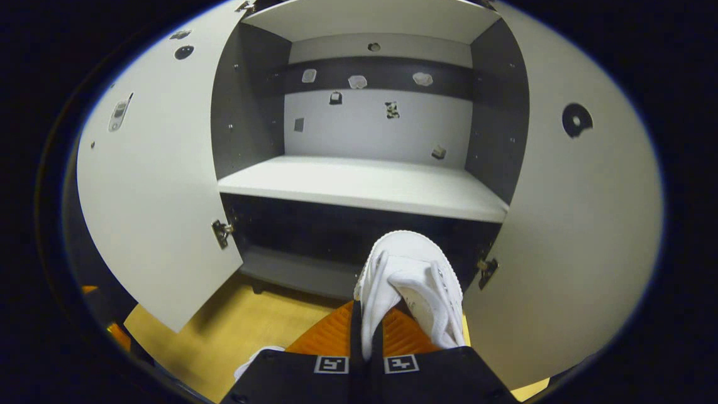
Which sits closer to the camera, the spot at (393, 168) or the shoe cabinet located at (362, 186), in this frame?
Answer:
The shoe cabinet located at (362, 186).
what's the gap in depth from the spot at (356, 362) to the spot at (427, 82)
Answer:
0.328 m.
Verify: the spot at (407, 103) has smaller depth from the camera than the spot at (235, 108). True or false?
Answer:
False.
Could you estimate how far the spot at (338, 161) is from the camera?
Answer:
0.459 m.
From where this photo was taken, how far away is the spot at (247, 250)?
Answer:
0.402 m.
